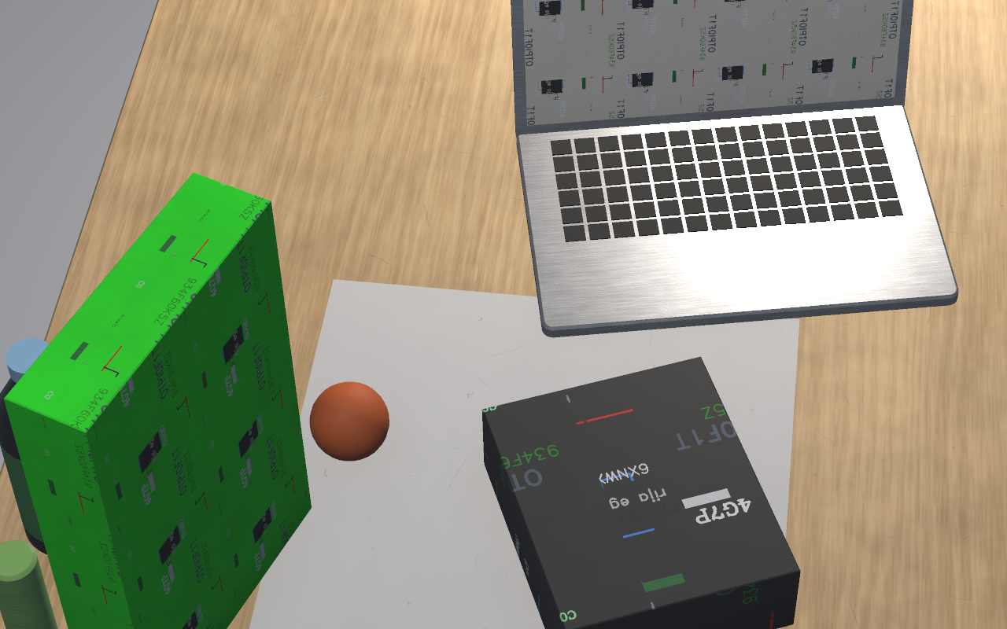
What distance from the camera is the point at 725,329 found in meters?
1.757

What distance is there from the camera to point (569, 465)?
1594 millimetres

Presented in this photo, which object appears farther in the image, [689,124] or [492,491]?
[689,124]

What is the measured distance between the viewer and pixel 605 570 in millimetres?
1536

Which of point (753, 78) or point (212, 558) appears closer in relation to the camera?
point (212, 558)

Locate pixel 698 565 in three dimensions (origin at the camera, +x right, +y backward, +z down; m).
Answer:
(0.128, -1.537, 0.165)

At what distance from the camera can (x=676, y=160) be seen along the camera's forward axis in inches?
73.12

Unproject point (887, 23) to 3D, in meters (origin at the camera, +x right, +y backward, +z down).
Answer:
(0.302, -1.846, -0.229)

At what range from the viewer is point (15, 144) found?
3050 millimetres

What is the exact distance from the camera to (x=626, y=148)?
6.126ft

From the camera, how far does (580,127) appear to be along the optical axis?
1882mm

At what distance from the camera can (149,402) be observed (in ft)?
4.471

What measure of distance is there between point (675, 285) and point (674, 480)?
0.231m

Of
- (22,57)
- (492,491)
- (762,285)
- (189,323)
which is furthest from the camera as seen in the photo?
(22,57)

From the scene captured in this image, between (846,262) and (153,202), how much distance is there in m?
0.546

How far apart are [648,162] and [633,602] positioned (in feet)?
1.506

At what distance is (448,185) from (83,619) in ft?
1.757
